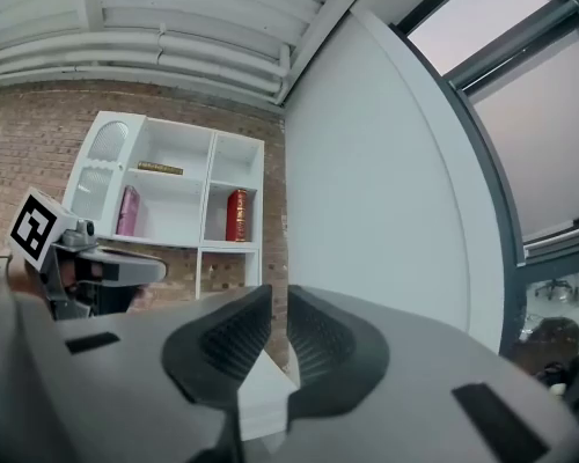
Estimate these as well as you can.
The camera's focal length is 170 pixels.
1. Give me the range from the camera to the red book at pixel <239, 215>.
0.835 m
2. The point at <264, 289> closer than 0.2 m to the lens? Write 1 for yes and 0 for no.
1
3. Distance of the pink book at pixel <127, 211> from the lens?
0.627 m
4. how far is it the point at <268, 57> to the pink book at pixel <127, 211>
1.589 m
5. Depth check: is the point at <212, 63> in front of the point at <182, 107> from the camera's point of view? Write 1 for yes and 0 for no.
1
